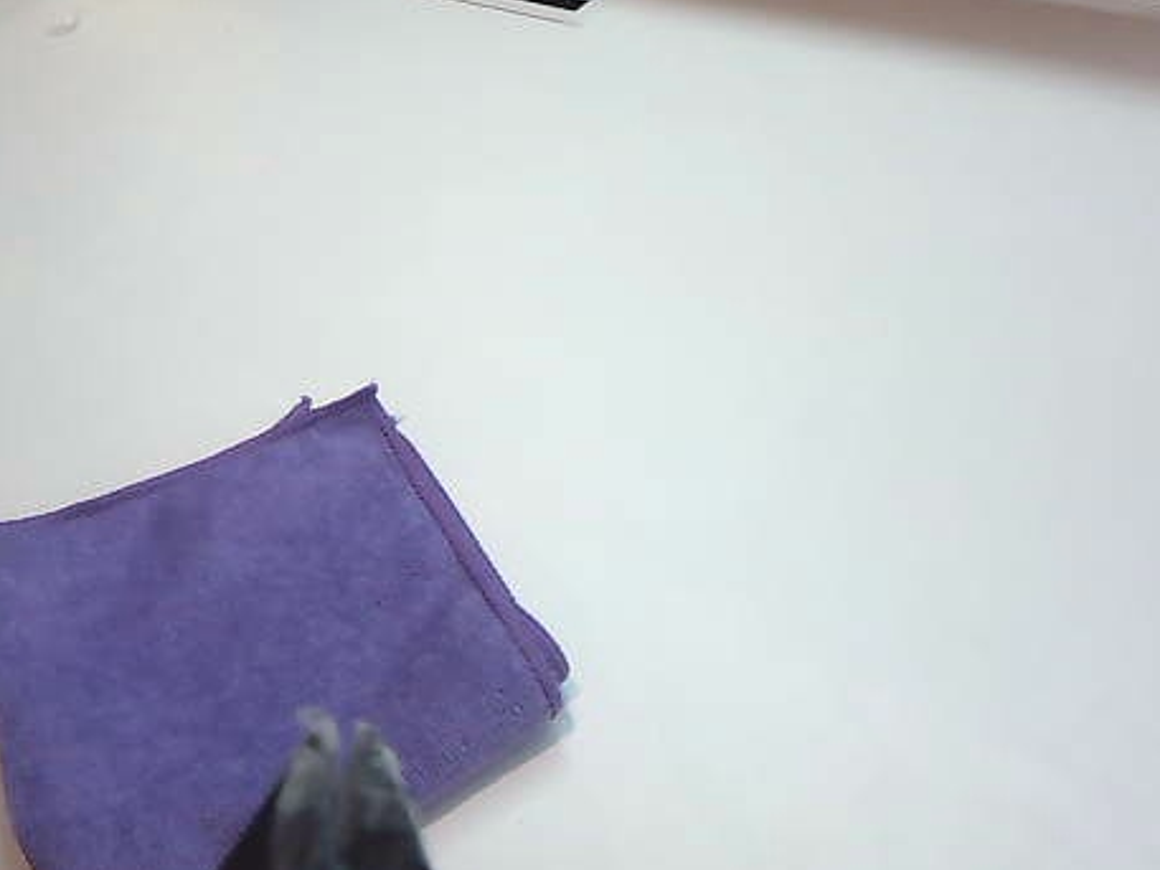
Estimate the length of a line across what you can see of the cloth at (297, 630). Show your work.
True size ≈ 15.1 cm
Edges: (0, 747), (484, 557)
Size in pixels = √((484 - 0)² + (747 - 557)²) = 520 px
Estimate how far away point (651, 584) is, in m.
0.370
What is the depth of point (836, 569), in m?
0.367
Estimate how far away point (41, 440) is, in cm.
46.1
